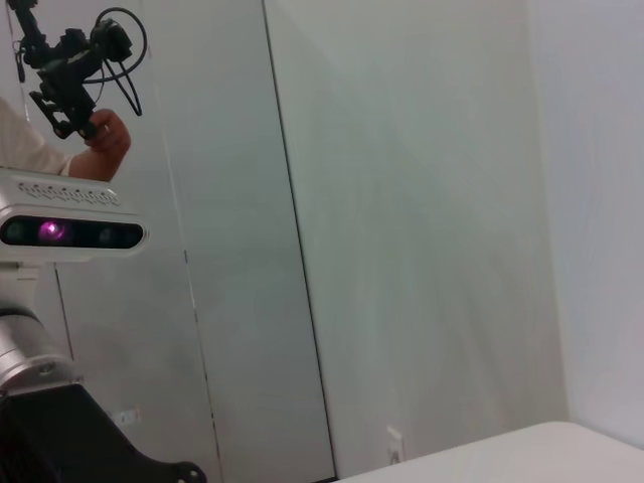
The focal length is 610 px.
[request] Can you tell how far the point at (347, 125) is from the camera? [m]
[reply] The z-distance from the camera to the point at (347, 125) is 1.37 m.
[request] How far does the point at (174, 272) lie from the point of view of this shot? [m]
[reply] From where the picture was taken, the point at (174, 272) is about 1.59 m away.
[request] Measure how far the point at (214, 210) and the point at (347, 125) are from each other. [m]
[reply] Taking depth into account, the point at (214, 210) and the point at (347, 125) are 0.47 m apart.
